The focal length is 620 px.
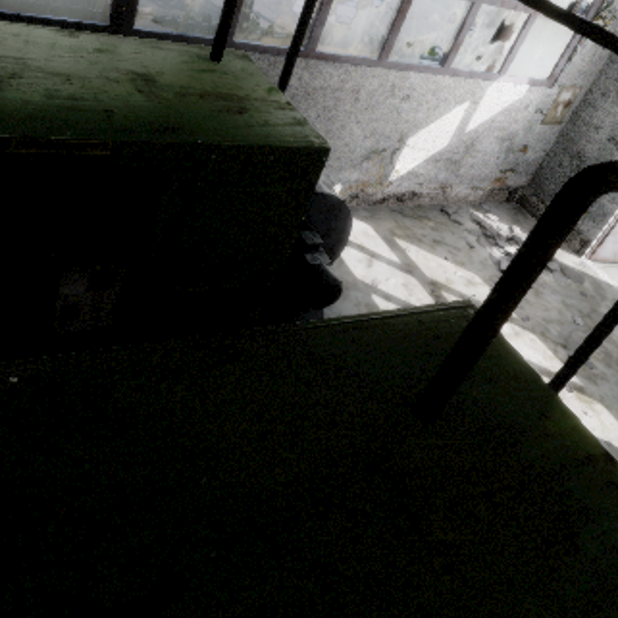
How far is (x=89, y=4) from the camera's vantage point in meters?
12.7

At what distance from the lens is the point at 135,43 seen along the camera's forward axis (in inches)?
223

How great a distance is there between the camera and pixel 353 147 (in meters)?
9.76

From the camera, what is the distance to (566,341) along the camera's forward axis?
32.8 feet

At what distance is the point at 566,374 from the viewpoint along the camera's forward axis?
5.98 metres

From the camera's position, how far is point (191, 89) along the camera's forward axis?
5313 mm

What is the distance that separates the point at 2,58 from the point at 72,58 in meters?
0.60

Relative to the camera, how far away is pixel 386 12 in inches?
907

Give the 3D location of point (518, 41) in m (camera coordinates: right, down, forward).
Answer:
(3.43, -4.44, 9.84)

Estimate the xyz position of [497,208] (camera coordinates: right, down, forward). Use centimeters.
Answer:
(381, -214, 1274)

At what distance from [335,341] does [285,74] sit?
13.3 ft

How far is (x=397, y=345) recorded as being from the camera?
3730 millimetres

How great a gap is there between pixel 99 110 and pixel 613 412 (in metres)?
7.90

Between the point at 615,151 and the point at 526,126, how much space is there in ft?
5.21

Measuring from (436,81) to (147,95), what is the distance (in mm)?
6015

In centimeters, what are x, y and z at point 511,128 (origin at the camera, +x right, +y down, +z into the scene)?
(372, -342, 1134)

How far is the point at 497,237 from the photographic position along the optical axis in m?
11.8
